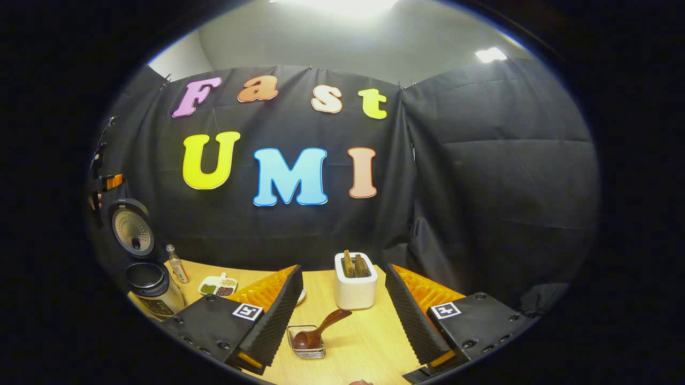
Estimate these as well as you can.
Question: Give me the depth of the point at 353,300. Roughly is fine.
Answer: Depth: 17 inches.

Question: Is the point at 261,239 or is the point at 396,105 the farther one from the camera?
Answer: It would be the point at 396,105.

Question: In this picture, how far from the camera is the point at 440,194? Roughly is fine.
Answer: Maybe 32 inches.

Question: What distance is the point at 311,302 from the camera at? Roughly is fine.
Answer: Estimated at 19 inches.

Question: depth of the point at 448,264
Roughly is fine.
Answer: I'd estimate 28 inches.

